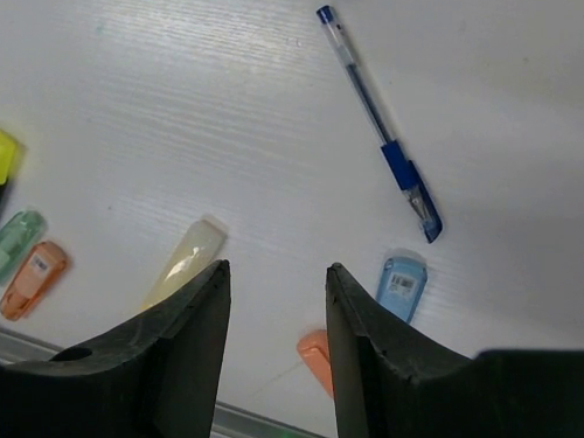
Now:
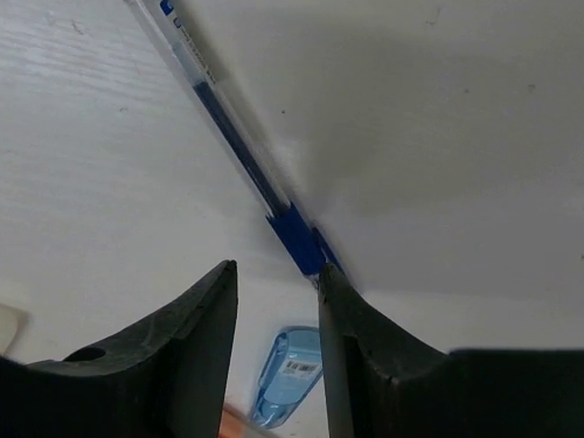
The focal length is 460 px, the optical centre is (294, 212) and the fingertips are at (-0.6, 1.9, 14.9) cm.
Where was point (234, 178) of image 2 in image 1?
[363, 123]
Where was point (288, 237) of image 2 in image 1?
[393, 161]
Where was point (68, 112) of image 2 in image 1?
[285, 88]
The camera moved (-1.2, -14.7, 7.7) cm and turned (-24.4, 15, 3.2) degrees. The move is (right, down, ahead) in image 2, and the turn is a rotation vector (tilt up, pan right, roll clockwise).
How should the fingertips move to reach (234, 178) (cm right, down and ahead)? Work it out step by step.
Same point in image 1: (363, 123)
Lens distortion: small
With the camera's turn undone = (363, 123) rotated by (24.4, -15, -3.2) degrees = (229, -115)
Shift in y = -115 - 178 = -293 px
Pixels from centre = -115 - 212 = -327 px
Depth = (focal length × move down - pixels from centre × move ahead) / shift = (460 × (-14.7) - (-327) × 7.7) / (-293) = (-6762 - (-2517.9)) / (-293) = -4244.1 / (-293) = 14.5 cm
Right of the camera = (x - centre x) × depth / focal length = (234 - 294) × 14.5 / 460 = -1.9 cm
Down from the camera = (y - centre y) × depth / focal length = (178 - 212) × 14.5 / 460 = -1.1 cm
From the fingertips = (right, down, depth) - fingertips = (-1.9, -1.1, 14.5) - (-0.6, 1.9, 14.9) = (-1.3, -3.0, -0.4) cm
Would the fingertips close on that exact spot? no
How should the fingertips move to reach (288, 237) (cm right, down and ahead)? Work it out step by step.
Same point in image 1: (393, 161)
Lens distortion: small
With the camera's turn undone = (393, 161) rotated by (24.4, -15, -3.2) degrees = (265, -62)
Shift in y = -62 - 237 = -299 px
Pixels from centre = -62 - 212 = -274 px
Depth = (focal length × move down - pixels from centre × move ahead) / shift = (460 × (-14.7) - (-274) × 7.7) / (-299) = (-6762 - (-2109.8)) / (-299) = -4652.2 / (-299) = 15.6 cm
Right of the camera = (x - centre x) × depth / focal length = (288 - 294) × 15.6 / 460 = -0.2 cm
Down from the camera = (y - centre y) × depth / focal length = (237 - 212) × 15.6 / 460 = 0.8 cm
From the fingertips = (right, down, depth) - fingertips = (-0.2, 0.8, 15.6) - (-0.6, 1.9, 14.9) = (0.4, -1.1, 0.7) cm
Would the fingertips close on that exact spot? maybe
